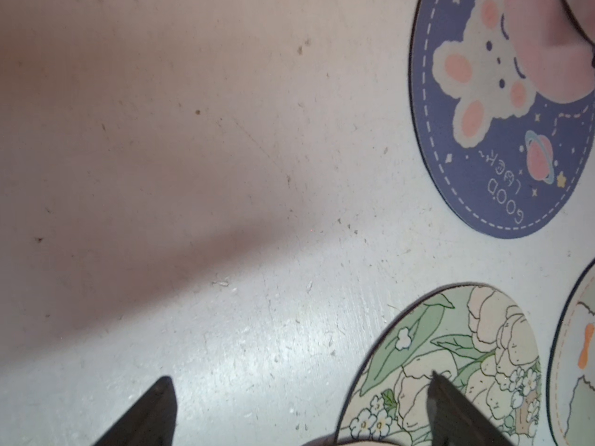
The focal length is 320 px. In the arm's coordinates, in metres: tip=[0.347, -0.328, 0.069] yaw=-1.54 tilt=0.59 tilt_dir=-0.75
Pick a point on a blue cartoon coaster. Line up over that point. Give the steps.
Blue cartoon coaster: at (502, 74)
Spot straight below the gripper: (248, 332)
Error right in the image ~ 0.158 m
Error up in the image ~ 0.124 m
Image right, in the arm's axes = (cos(yaw), sin(yaw)) = (cos(-1.54), sin(-1.54)) = (0.031, -1.000)
Image up, in the arm's axes = (-sin(yaw), cos(yaw)) = (1.000, 0.031)
Move = error right * image right + error up * image up = 0.158 * (0.031, -1.000) + 0.124 * (1.000, 0.031) = (0.129, -0.154) m
New position = tip + move = (0.347, -0.328) + (0.129, -0.154) = (0.476, -0.482) m
Distance to move = sqrt(0.129**2 + (-0.154)**2) = 0.201 m
Lined up to begin with (within 0.02 m)? 0.201 >= 0.02, so no
